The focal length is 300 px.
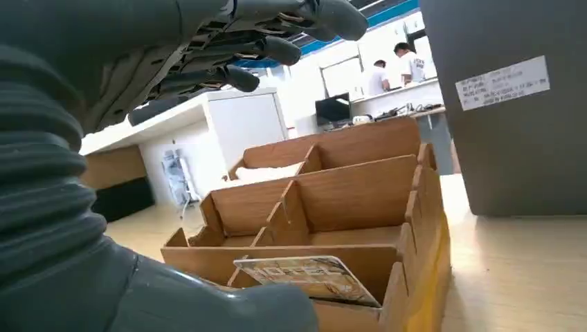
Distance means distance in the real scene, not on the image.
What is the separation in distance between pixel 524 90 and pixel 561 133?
0.05 m

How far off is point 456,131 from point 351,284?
24.9 centimetres

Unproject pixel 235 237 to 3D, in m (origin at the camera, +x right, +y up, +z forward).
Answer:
(-0.059, -0.072, 0.310)

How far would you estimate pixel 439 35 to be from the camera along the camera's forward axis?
284 mm

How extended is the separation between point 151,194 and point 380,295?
1.06 meters

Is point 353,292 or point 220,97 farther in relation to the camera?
point 220,97

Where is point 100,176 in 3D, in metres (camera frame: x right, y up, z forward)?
(-0.607, -0.025, 0.945)

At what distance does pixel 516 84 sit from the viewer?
0.27 metres

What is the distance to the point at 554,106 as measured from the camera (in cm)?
26.5

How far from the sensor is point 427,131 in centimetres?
283.9

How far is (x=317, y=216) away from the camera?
266 mm

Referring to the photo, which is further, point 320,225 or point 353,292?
point 320,225

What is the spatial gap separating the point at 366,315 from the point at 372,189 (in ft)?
0.40

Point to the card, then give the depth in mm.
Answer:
[308, 276], 136 mm

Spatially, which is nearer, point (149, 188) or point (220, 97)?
point (220, 97)

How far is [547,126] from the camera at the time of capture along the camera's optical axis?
274 mm

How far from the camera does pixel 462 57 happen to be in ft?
0.93

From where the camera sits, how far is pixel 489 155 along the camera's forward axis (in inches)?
12.20
